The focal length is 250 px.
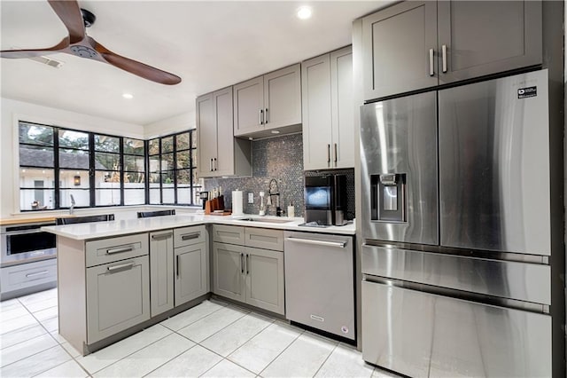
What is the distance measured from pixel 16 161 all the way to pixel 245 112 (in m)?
3.51

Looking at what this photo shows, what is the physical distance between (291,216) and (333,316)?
1.18 metres

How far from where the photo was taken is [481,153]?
4.81ft

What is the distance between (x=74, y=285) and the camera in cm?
204

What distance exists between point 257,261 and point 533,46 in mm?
2510

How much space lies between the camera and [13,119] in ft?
12.0

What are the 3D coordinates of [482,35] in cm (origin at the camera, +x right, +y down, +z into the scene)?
(117, -90, 149)

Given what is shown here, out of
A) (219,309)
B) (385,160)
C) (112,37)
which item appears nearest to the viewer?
(385,160)

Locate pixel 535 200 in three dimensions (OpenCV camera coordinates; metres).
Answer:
(1.33, 0.06, 1.34)

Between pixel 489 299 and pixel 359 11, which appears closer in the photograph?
pixel 489 299

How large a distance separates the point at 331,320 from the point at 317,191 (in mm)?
1095

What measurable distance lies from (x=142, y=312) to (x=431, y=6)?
10.7 feet

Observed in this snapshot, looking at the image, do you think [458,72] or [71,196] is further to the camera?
[71,196]

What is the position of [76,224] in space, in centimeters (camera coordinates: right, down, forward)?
(-203, 35, 250)

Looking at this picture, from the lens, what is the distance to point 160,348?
6.74 ft

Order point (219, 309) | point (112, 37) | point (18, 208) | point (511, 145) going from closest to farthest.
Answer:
point (511, 145) < point (112, 37) < point (219, 309) < point (18, 208)

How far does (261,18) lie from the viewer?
1.95 metres

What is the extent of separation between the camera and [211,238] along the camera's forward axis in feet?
9.66

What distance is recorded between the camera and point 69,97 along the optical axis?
3.58m

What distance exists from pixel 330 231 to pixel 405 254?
1.92ft

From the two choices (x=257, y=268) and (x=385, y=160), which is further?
(x=257, y=268)

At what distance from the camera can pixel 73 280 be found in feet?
6.75

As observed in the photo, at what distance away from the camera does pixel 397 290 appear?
67.6 inches
